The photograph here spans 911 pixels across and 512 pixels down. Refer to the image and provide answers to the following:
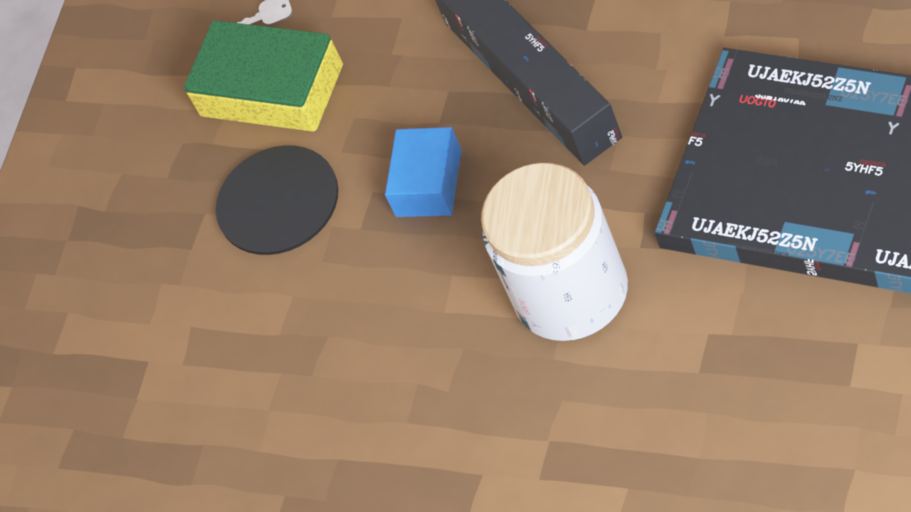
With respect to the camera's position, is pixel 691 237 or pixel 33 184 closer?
pixel 691 237

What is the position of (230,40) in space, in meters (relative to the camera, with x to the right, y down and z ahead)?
(-0.177, -0.170, 2.135)

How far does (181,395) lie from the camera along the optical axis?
2.017m

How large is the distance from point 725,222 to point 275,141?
384 millimetres

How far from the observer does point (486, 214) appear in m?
1.889

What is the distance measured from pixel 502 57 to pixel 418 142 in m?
0.091

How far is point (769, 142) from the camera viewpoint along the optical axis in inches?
77.76

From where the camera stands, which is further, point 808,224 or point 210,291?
point 210,291

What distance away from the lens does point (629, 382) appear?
1925 mm

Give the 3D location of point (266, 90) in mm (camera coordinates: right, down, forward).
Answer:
(-147, -128, 2099)

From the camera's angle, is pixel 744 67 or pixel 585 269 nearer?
pixel 585 269

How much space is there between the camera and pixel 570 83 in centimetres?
201.9

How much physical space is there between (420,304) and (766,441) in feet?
0.953

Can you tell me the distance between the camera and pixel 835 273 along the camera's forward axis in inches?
75.46

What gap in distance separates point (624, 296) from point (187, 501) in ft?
1.151

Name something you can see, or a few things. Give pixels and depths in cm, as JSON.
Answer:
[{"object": "jar", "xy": [554, 252], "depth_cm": 186.0}, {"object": "coaster", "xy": [277, 200], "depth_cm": 208.6}]

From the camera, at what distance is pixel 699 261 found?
1963 mm

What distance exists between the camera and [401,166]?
2.036 meters
